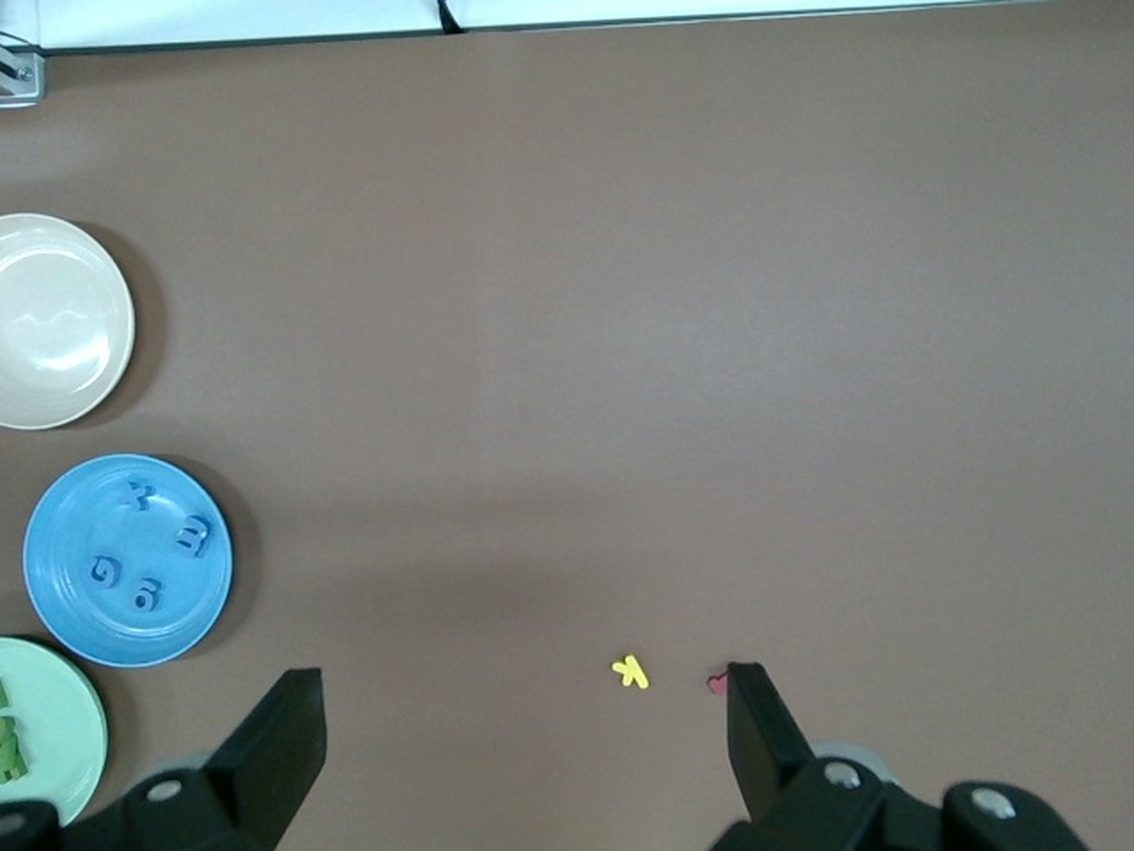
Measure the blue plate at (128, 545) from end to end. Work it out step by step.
Real size ≈ 19.6 cm
Opposite edges: (128, 454), (128, 665)
Size in pixels = 665 - 454 = 211 px
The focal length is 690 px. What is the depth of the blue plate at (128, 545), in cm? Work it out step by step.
Depth = focal length * real size / size in pixels = 690 * 19.6 / 211 = 64.1 cm
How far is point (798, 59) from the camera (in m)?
0.61
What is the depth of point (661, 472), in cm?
62.5
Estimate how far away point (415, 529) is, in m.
0.64
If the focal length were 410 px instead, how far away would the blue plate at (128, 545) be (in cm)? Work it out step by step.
Depth = focal length * real size / size in pixels = 410 * 19.6 / 211 = 38.1 cm
